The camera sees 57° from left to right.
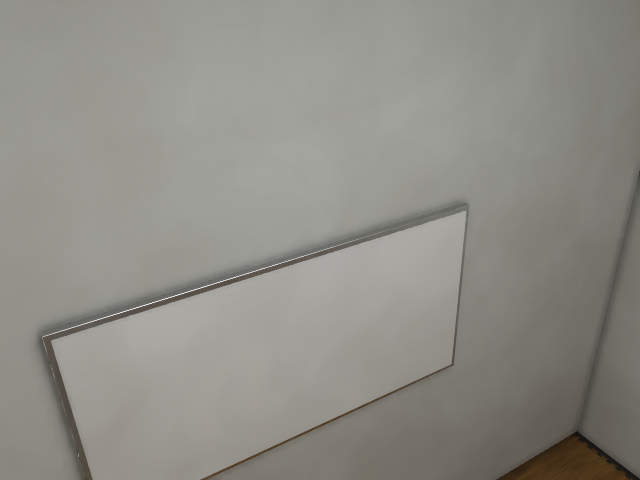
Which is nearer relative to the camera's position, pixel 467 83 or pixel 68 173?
pixel 68 173

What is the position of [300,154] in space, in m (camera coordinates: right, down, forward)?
(-0.048, -0.210, 1.433)

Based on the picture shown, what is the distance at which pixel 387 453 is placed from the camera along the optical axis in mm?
2125

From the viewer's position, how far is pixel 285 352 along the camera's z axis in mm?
1634

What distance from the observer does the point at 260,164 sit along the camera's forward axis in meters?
1.39

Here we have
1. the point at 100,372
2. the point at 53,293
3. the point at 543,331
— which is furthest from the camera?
the point at 543,331

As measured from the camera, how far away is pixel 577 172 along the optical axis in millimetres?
2047

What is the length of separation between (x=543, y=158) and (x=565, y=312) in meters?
0.78

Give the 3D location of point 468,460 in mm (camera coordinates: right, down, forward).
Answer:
(623, 926, 2448)

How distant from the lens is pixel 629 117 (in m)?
2.08

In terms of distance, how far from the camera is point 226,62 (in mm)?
1248

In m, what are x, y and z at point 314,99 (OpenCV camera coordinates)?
(-0.013, -0.336, 1.393)

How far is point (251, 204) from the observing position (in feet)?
4.65

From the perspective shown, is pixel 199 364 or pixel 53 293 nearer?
pixel 53 293

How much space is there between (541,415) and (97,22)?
94.73 inches

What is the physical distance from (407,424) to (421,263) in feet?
2.26

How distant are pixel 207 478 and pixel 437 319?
2.836 ft

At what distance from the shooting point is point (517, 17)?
1.62 metres

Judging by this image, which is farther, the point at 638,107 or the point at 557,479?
the point at 557,479

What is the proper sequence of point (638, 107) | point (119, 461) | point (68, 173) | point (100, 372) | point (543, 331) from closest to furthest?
1. point (68, 173)
2. point (100, 372)
3. point (119, 461)
4. point (638, 107)
5. point (543, 331)

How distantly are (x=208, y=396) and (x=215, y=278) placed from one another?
34.0cm

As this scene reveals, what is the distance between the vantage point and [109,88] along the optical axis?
114.8cm

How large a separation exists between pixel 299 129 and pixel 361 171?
23.3cm
